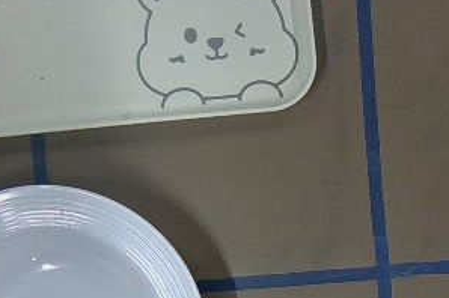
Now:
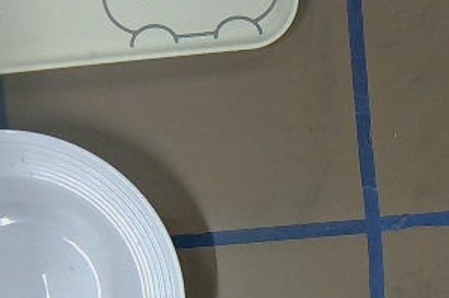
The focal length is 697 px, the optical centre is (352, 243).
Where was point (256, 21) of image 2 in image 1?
[277, 85]
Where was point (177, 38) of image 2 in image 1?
[204, 100]
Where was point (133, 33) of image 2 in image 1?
[164, 96]
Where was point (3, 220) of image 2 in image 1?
[42, 266]
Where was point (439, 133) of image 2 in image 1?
[445, 187]
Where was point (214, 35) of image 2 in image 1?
[238, 97]
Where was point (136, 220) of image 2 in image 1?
[165, 268]
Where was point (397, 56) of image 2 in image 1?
[406, 117]
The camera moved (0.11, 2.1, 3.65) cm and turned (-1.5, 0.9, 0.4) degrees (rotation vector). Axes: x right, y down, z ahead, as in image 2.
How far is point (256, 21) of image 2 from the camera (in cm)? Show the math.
Match in image 1: (277, 85)
Lens distortion: small
Corrected for the turn = (277, 85) rotated by (1.5, -0.9, -0.4) degrees = (264, 66)
Shift in y = 66 - 21 = 45 px
Pixels from centre = 66 - 243 = -177 px
Depth = (focal length * move down - pixels from centre * move ahead) / shift = (697 * 2.1 - (-177) * 3.65) / 45 = (1463.7 - (-646.05)) / 45 = 2109.75 / 45 = 46.9 cm
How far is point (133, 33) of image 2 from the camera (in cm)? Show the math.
Match in image 1: (164, 96)
Lens distortion: small
Corrected for the turn = (164, 96) rotated by (1.5, -0.9, -0.4) degrees = (150, 78)
Shift in y = 78 - 33 = 45 px
Pixels from centre = 78 - 243 = -165 px
Depth = (focal length * move down - pixels from centre * move ahead) / shift = (697 * 2.1 - (-165) * 3.65) / 45 = (1463.7 - (-602.25)) / 45 = 2065.95 / 45 = 45.9 cm
